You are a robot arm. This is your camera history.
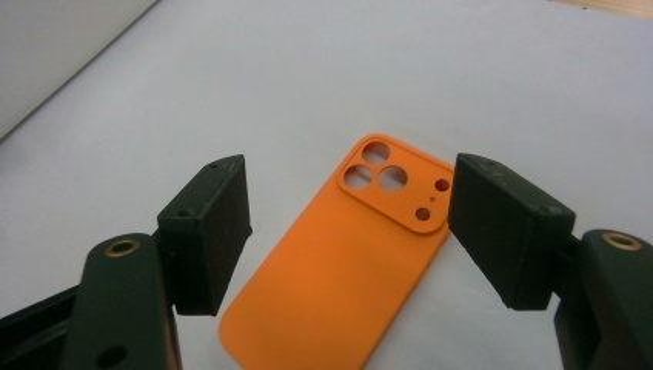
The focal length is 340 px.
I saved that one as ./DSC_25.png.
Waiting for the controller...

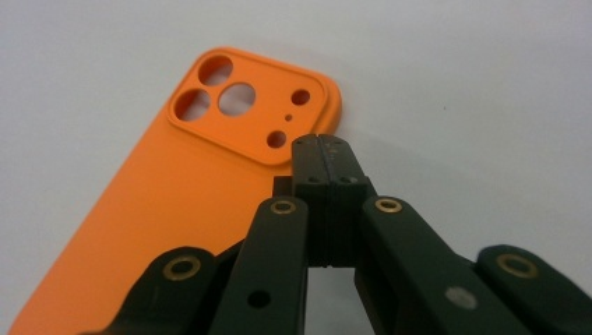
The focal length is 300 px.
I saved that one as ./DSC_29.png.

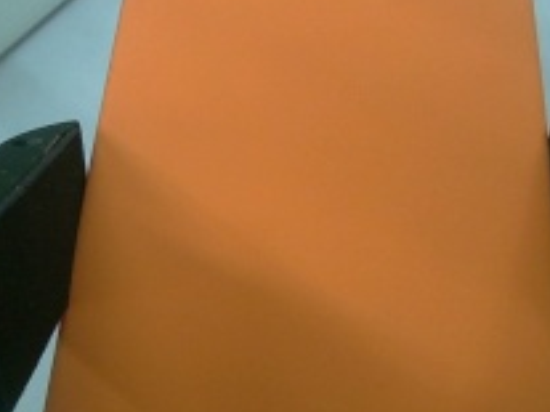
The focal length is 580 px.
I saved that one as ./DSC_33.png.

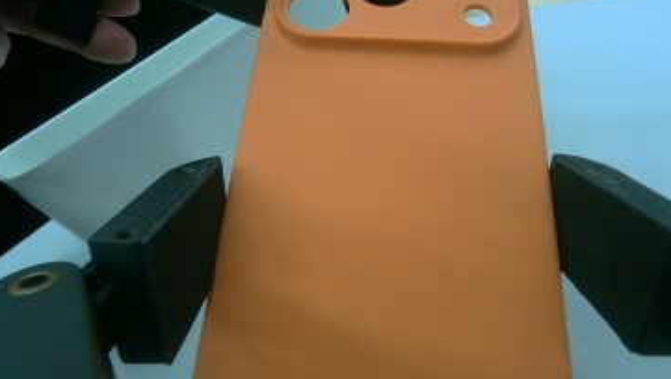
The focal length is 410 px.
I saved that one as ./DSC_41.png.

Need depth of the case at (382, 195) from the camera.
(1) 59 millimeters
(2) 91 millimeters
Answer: 2
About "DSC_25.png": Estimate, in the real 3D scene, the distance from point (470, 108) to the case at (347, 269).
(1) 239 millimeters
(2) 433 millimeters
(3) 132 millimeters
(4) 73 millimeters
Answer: 3
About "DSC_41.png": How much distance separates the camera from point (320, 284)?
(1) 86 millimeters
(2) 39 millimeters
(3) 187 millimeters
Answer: 1
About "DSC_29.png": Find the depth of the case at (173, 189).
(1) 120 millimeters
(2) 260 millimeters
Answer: 1
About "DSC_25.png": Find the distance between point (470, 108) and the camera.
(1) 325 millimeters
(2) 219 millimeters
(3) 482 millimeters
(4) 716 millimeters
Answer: 2
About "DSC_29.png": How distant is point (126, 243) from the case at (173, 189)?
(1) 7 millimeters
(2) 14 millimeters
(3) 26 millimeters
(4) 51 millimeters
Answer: 3
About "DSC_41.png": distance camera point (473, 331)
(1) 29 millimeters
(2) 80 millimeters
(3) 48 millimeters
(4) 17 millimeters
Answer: 2
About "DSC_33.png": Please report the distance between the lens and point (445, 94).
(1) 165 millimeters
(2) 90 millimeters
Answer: 2
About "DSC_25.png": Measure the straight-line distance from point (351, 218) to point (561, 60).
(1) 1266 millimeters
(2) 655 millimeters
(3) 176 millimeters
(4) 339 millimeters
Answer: 3
